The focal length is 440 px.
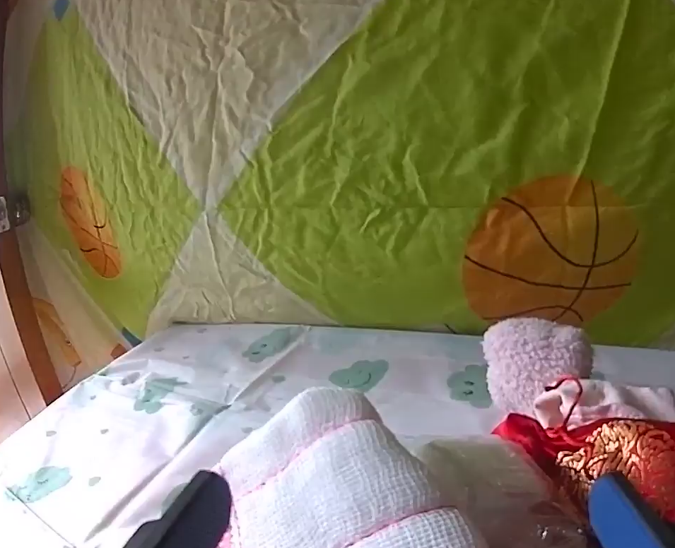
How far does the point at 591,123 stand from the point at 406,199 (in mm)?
157

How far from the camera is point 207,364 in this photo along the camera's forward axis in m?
0.412

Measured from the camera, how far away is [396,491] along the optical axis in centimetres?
14.1

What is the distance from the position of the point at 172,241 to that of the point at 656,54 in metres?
0.491

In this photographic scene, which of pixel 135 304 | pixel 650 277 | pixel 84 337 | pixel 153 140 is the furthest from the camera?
pixel 84 337

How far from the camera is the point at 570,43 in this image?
25.1 centimetres

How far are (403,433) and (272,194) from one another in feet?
0.781

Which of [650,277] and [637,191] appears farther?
[650,277]

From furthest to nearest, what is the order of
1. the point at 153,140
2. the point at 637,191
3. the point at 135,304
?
the point at 135,304 > the point at 153,140 > the point at 637,191

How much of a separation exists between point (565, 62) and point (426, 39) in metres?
0.104

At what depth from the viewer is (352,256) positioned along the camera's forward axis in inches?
14.92

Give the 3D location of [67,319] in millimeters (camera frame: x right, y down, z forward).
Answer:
(-480, 55, 654)

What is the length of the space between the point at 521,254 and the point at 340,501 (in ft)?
0.813

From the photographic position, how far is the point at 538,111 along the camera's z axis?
10.95 inches

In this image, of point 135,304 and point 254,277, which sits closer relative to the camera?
point 254,277

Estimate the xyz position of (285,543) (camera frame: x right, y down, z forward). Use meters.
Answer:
(-0.024, 0.105, 0.147)

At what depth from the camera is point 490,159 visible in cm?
30.3

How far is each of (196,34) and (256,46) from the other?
79 mm

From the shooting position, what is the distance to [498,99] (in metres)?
0.287

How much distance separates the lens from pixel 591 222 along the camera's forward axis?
0.288m

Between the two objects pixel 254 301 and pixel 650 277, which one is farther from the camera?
pixel 254 301

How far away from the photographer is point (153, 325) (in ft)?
1.830

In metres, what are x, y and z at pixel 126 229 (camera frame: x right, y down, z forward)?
(-0.265, -0.065, 0.495)
